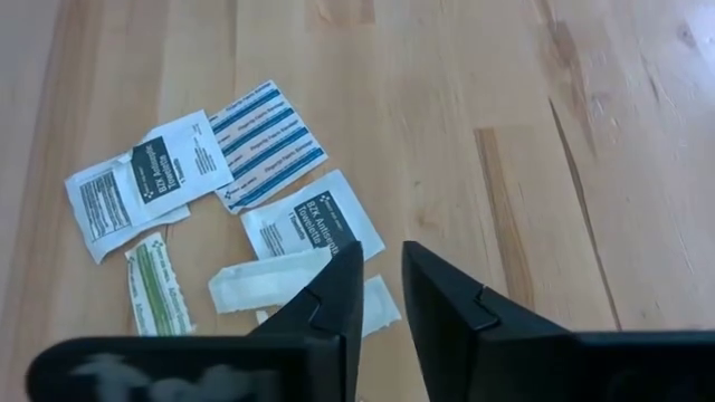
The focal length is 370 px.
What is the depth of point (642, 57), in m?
0.199
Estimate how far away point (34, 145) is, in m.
0.209
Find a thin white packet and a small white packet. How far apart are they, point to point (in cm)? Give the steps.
Thin white packet: at (272, 150), depth ≈ 19.6 cm
Small white packet: at (318, 218), depth ≈ 18.2 cm
Gap in the image plane ≈ 4.5 cm
Depth gap = 19.6 − 18.2 = 1.4 cm
Distance = √(gap in the image plane² + depth gap²) = √(4.5² + 1.4²) = 4.7 cm
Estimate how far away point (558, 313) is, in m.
0.162
